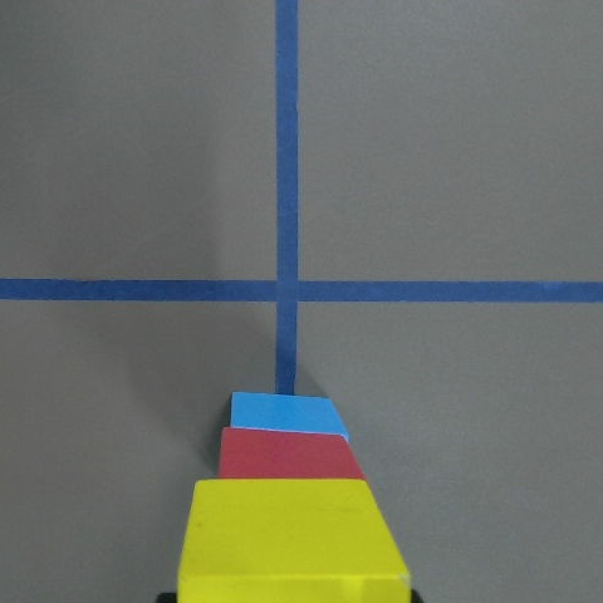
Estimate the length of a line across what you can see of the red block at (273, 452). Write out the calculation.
True size ≈ 4.9 cm
Edge pixels: (221, 452), (352, 454)
Size in pixels = sqrt((352 - 221)^2 + (454 - 452)^2) = 131 px
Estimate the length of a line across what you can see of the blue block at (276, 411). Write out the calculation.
True size ≈ 4.8 cm
Edge pixels: (232, 407), (341, 419)
Size in pixels = sqrt((341 - 232)^2 + (419 - 407)^2) = 110 px
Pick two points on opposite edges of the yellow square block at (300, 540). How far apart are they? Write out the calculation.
True size ≈ 5.1 cm
Edge pixels: (185, 540), (392, 540)
Size in pixels = 392 - 185 = 207 px
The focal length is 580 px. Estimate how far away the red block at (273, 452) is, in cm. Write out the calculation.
Distance from the camera = focal length * true size / size in pixels = 580 * 4.9 / 131 = 21.7 cm
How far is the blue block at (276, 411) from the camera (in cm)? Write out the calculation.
Distance from the camera = focal length * true size / size in pixels = 580 * 4.8 / 110 = 25.3 cm
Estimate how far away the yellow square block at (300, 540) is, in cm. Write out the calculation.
Distance from the camera = focal length * true size / size in pixels = 580 * 5.1 / 207 = 14.3 cm
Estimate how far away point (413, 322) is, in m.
0.279
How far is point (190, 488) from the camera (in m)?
0.289
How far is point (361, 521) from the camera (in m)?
0.152
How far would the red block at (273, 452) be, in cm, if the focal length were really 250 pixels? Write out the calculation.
Distance from the camera = focal length * true size / size in pixels = 250 * 4.9 / 131 = 9.4 cm
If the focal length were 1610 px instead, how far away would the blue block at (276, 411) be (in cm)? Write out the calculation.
Distance from the camera = focal length * true size / size in pixels = 1610 * 4.8 / 110 = 70.3 cm
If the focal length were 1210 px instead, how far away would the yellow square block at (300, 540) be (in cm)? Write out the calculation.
Distance from the camera = focal length * true size / size in pixels = 1210 * 5.1 / 207 = 29.8 cm
